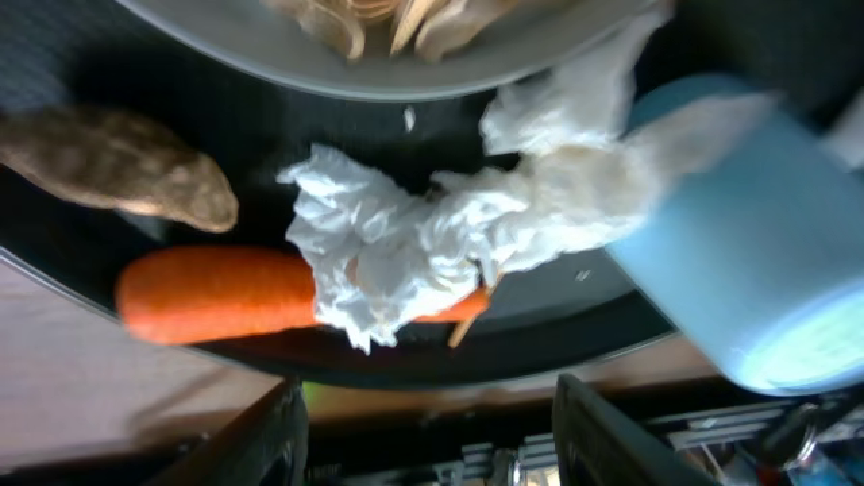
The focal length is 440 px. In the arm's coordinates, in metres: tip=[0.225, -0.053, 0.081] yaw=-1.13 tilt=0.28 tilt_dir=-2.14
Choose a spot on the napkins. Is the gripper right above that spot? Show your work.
Napkins: at (405, 230)
Spot straight below the gripper: (400, 195)
Gap right in the image ≈ 0.001 m
Gap up in the image ≈ -0.008 m
Image right, in the arm's axes = (cos(yaw), sin(yaw)) = (cos(-1.13), sin(-1.13)) = (0.427, -0.904)
Image up, in the arm's axes = (-sin(yaw), cos(yaw)) = (0.904, 0.427)
Move = gap right × image right + gap up × image up = 0.001 × (0.427, -0.904) + (-0.008) × (0.904, 0.427) = (-0.007, -0.004) m
Target = tip + move = (0.225, -0.053) + (-0.007, -0.004) = (0.218, -0.057) m
Distance to move = √((-0.007)² + (-0.004)²) = 0.008 m
Lined up (within 0.02 m)? 0.008 < 0.02, so yes
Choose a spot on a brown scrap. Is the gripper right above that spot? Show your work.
Brown scrap: at (122, 162)
Spot straight below the gripper: (400, 195)
Gap right in the image ≈ -0.075 m
Gap up in the image ≈ 0.029 m
Image right, in the arm's axes = (cos(yaw), sin(yaw)) = (cos(-1.13), sin(-1.13)) = (0.427, -0.904)
Image up, in the arm's axes = (-sin(yaw), cos(yaw)) = (0.904, 0.427)
Move = gap right × image right + gap up × image up = -0.075 × (0.427, -0.904) + 0.029 × (0.904, 0.427) = (-0.006, 0.080) m
Target = tip + move = (0.225, -0.053) + (-0.006, 0.080) = (0.219, 0.027) m
Distance to move = √((-0.006)² + 0.080²) = 0.080 m
Lined up (within 0.02 m)? 0.080 ≥ 0.02, so no
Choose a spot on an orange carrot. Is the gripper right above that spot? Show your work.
Orange carrot: at (203, 294)
Spot straight below the gripper: (400, 195)
Gap right in the image ≈ -0.066 m
Gap up in the image ≈ -0.016 m
Image right, in the arm's axes = (cos(yaw), sin(yaw)) = (cos(-1.13), sin(-1.13)) = (0.427, -0.904)
Image up, in the arm's axes = (-sin(yaw), cos(yaw)) = (0.904, 0.427)
Move = gap right × image right + gap up × image up = -0.066 × (0.427, -0.904) + (-0.016) × (0.904, 0.427) = (-0.043, 0.053) m
Target = tip + move = (0.225, -0.053) + (-0.043, 0.053) = (0.182, 0.000) m
Distance to move = √((-0.043)² + 0.053²) = 0.068 m
Lined up (within 0.02 m)? 0.068 ≥ 0.02, so no
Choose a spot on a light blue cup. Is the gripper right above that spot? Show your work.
Light blue cup: at (741, 257)
Spot straight below the gripper: (400, 195)
Gap right in the image ≈ 0.094 m
Gap up in the image ≈ 0.004 m
Image right, in the arm's axes = (cos(yaw), sin(yaw)) = (cos(-1.13), sin(-1.13)) = (0.427, -0.904)
Image up, in the arm's axes = (-sin(yaw), cos(yaw)) = (0.904, 0.427)
Move = gap right × image right + gap up × image up = 0.094 × (0.427, -0.904) + 0.004 × (0.904, 0.427) = (0.044, -0.083) m
Target = tip + move = (0.225, -0.053) + (0.044, -0.083) = (0.269, -0.136) m
Distance to move = √(0.044² + (-0.083)²) = 0.094 m
Lined up (within 0.02 m)? 0.094 ≥ 0.02, so no
